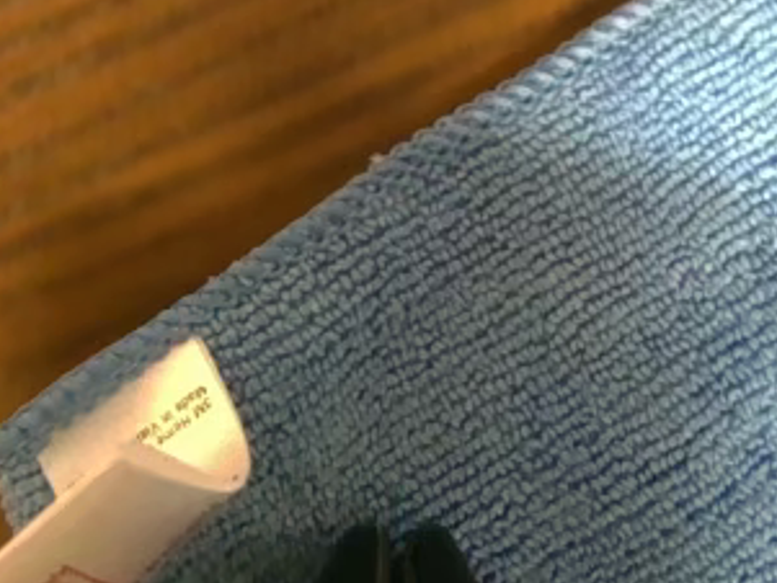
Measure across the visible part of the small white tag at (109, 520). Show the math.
Physical span ≈ 1.9 cm
Opposite edges: (43, 451), (154, 567)
Span in pixels = √((154 - 43)² + (567 - 451)²) = 161 px
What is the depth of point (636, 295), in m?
0.10
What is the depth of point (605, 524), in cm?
9.8
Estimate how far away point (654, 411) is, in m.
0.10
